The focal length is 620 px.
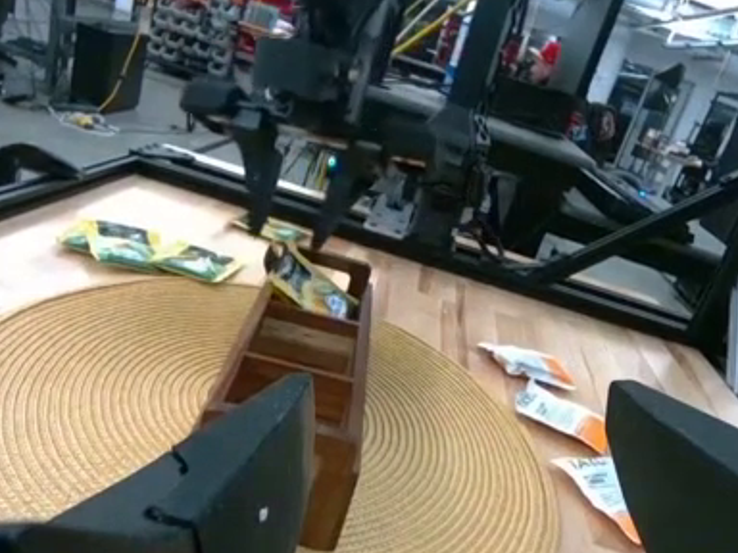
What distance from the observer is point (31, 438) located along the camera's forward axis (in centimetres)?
30.3

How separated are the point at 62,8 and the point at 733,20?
12.111ft

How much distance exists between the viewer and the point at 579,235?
34.83 inches

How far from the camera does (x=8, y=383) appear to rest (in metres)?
0.336

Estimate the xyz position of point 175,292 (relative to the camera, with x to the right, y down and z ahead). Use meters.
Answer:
(-0.145, 0.013, 0.482)

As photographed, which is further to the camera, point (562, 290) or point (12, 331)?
point (562, 290)

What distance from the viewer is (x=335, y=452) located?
0.930 feet

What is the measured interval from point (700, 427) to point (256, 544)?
61 mm

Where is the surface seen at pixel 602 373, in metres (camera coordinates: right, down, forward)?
(0.222, 0.092, 0.574)

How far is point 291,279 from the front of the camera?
42.4 centimetres

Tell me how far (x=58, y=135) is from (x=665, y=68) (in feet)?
11.151

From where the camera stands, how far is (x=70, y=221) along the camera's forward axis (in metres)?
0.562

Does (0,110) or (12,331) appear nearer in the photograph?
(12,331)

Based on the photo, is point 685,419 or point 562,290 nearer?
point 685,419

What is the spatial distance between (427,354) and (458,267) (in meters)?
0.243

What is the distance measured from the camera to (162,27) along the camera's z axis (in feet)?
12.671

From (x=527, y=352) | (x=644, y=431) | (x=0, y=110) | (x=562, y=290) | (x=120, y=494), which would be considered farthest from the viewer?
(x=0, y=110)

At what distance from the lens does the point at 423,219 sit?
729mm

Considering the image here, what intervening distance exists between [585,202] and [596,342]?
30.5 centimetres

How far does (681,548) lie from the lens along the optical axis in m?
0.080

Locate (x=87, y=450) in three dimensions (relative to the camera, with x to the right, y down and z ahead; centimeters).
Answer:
(-13.5, 8.4, 30.6)

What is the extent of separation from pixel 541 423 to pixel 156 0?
4037mm

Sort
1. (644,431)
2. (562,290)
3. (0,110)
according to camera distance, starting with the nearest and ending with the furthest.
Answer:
(644,431)
(562,290)
(0,110)
